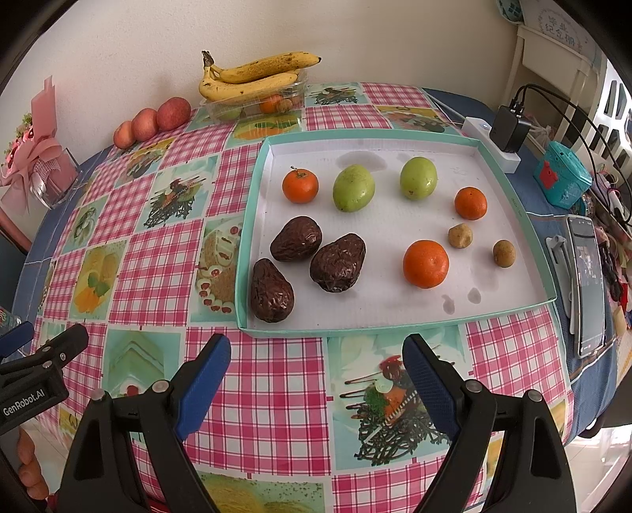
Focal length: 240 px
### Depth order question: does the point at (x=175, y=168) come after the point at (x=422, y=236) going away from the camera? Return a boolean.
True

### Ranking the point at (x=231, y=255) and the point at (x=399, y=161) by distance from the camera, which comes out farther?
point at (x=399, y=161)

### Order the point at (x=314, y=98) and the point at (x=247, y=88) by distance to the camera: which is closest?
point at (x=247, y=88)

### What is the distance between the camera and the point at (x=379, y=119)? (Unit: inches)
12

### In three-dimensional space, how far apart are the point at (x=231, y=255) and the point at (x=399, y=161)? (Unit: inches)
9

